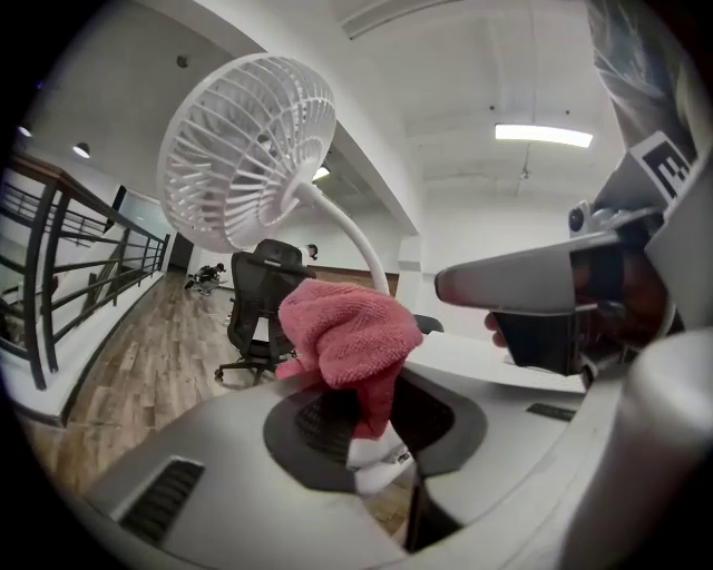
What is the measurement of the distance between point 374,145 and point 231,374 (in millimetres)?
2417

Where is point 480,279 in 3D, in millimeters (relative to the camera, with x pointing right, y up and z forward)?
(53, -1, 72)

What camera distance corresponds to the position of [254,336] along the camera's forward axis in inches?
33.97

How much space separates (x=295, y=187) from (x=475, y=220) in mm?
3141

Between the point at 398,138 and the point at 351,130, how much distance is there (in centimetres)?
103.1

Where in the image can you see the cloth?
[347, 333]

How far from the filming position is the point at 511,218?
2.172 m

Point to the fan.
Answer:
(244, 150)

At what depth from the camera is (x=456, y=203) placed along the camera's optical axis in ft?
8.856

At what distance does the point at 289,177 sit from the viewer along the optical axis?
8.9 cm

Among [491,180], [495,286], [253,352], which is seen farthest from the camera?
[491,180]

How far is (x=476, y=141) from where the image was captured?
68.31 inches

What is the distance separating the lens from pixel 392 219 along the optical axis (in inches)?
133.92

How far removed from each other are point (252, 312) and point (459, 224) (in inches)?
120.75

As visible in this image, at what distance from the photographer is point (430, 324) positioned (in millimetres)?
1519

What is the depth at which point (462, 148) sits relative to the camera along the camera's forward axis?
1.948 m

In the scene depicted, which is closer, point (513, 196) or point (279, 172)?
point (279, 172)

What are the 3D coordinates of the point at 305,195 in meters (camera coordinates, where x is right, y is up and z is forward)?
(-0.046, 0.059, 0.109)

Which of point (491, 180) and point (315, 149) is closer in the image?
point (315, 149)
